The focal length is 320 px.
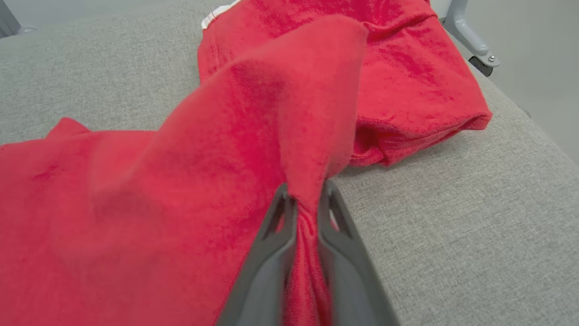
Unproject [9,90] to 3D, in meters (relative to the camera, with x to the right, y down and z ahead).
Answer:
(-0.220, -0.057, 0.248)

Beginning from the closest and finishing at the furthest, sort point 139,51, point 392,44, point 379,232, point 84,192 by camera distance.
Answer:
point 84,192
point 379,232
point 392,44
point 139,51

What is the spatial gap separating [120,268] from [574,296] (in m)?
0.230

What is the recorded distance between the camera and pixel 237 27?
235 mm

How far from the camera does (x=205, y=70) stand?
232 mm

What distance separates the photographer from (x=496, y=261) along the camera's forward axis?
178 mm

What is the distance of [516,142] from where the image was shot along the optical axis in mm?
227

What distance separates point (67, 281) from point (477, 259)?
0.683 ft

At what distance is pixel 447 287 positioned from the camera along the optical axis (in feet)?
0.559

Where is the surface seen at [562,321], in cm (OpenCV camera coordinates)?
(14.2, 8.3, 16.1)

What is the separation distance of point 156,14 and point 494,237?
1.144 ft

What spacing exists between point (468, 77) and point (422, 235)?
0.106 meters

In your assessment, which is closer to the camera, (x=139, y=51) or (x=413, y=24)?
(x=413, y=24)

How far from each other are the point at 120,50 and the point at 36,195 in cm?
16.8

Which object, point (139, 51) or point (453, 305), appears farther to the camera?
point (139, 51)

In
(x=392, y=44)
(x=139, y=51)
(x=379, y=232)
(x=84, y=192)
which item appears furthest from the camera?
(x=139, y=51)

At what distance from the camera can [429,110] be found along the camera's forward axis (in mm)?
190

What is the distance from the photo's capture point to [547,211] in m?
0.197

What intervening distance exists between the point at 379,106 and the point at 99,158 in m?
0.156

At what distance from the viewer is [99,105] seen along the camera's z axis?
0.778ft

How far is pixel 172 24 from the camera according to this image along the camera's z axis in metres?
0.309

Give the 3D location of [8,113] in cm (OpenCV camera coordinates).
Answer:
(-20.6, -3.6, 23.2)

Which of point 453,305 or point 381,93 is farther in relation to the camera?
point 381,93
